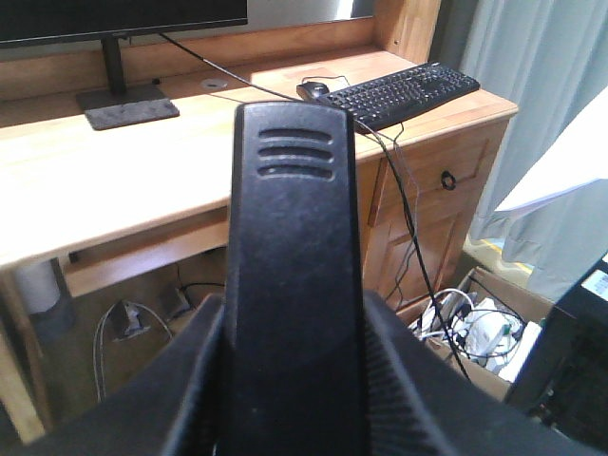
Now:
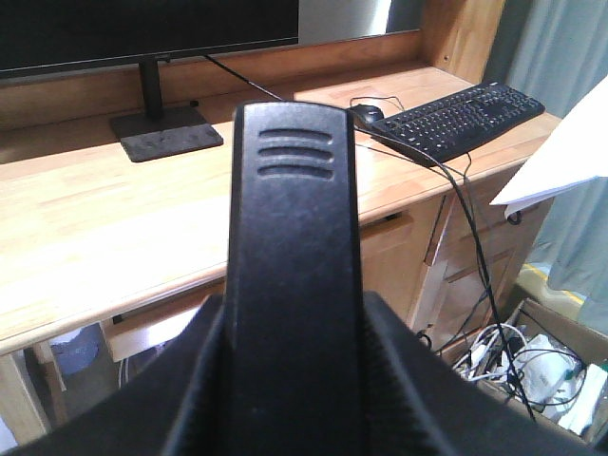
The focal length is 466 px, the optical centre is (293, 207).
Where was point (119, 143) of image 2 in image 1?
[83, 115]
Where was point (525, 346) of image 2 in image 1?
[472, 308]
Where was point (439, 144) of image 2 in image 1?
[374, 115]
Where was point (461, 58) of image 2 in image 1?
[408, 42]
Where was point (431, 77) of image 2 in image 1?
[382, 59]
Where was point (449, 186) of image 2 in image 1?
[380, 150]
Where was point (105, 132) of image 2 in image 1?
[71, 106]
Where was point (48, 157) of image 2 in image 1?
[18, 126]
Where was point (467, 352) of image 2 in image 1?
[419, 316]
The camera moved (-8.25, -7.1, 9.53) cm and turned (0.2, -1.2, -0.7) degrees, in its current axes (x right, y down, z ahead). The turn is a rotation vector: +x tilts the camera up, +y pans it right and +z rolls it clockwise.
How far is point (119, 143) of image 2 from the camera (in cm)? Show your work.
In image 1: (83, 115)
Lens distortion: small
Corrected for the turn = (83, 115) rotated by (-0.2, 1.2, 0.7) degrees = (96, 115)
Parallax in y = 115 - 143 = -28 px
Pixels from centre = 115 - 207 = -92 px
Depth = (focal length * move down - pixels from centre * move ahead) / parallax = (466 * (-7.1) - (-92) * 9.53) / (-28) = (-3308.6 - (-876.76)) / (-28) = -2431.84 / (-28) = 86.9 cm
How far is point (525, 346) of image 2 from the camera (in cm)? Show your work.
In image 1: (472, 308)
Lens distortion: small
Corrected for the turn = (472, 308) rotated by (-0.2, 1.2, 0.7) degrees = (482, 313)
Parallax in x = 482 - 525 = -43 px
Pixels from centre = 482 - 293 = 189 px
Depth = (focal length * move right - pixels from centre * move ahead) / parallax = (466 * (-8.25) - 189 * 9.53) / (-43) = (-3844.5 - 1801.17) / (-43) = -5645.67 / (-43) = 131.3 cm
